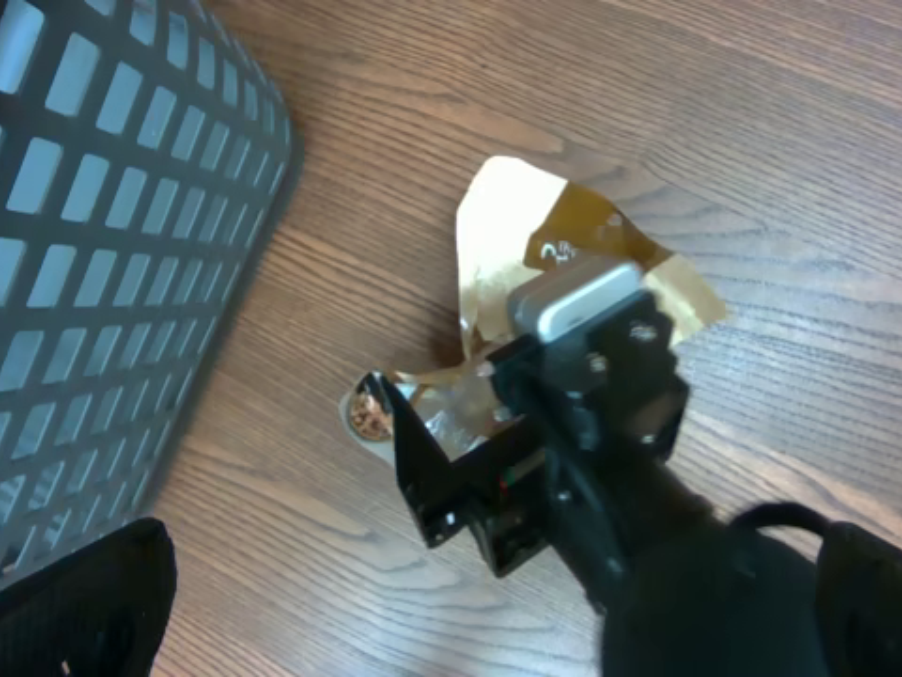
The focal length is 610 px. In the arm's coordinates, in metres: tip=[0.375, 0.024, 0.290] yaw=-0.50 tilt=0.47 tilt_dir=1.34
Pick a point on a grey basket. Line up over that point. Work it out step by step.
Grey basket: pixel (94, 149)
Spot straight below the gripper: (528, 440)
Gap right in the picture ≈ -0.171 m
Gap up in the picture ≈ 0.106 m
Picture right, in the arm's axes = (cos(yaw), sin(yaw)) = (cos(-0.50), sin(-0.50)) = (0.878, -0.479)
Picture up, in the arm's axes = (-sin(yaw), cos(yaw)) = (0.479, 0.878)
Move = gap right × picture right + gap up × picture up = -0.171 × (0.878, -0.479) + 0.106 × (0.479, 0.878) = (-0.099, 0.175) m
New position = tip + move = (0.375, 0.024) + (-0.099, 0.175) = (0.276, 0.199) m
Distance to move = √((-0.099)² + 0.175²) = 0.201 m
Lined up before the move (within 0.02 m)? 0.201 ≥ 0.02, so no
